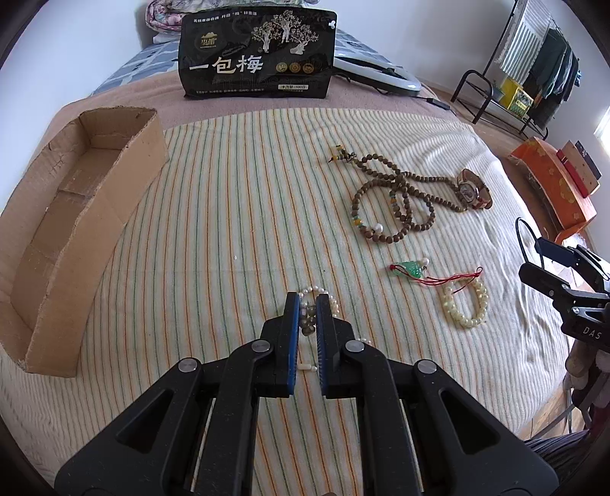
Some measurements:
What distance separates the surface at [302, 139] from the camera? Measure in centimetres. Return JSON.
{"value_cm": 25.7}
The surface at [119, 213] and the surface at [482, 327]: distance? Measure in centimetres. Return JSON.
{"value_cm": 35.5}
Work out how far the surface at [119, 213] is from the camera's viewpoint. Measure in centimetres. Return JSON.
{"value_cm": 15.4}
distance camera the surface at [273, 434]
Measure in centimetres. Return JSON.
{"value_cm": 11.7}
